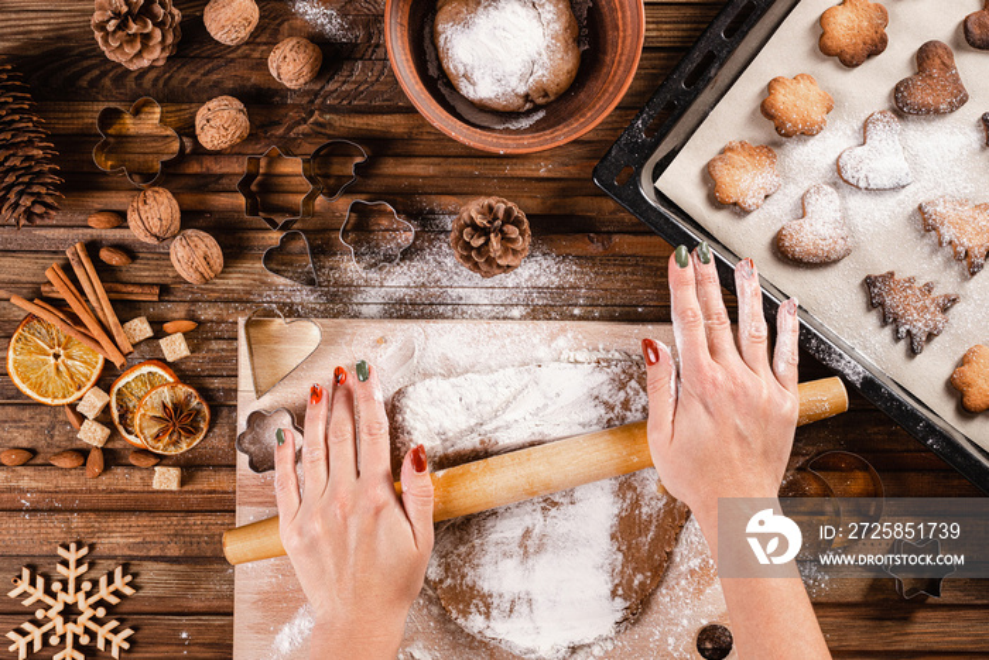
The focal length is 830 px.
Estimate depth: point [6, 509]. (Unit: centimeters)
Maybe 61.2 cm.
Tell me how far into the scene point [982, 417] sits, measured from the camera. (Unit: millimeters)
Roughly 568 mm.
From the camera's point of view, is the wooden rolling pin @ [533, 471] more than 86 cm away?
No.
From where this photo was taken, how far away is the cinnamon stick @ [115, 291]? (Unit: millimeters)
I'd estimate 607 mm.
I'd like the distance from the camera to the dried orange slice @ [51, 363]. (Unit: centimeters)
I'd estimate 60.2 cm.
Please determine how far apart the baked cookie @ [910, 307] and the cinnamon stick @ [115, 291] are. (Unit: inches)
I get 22.1 in.
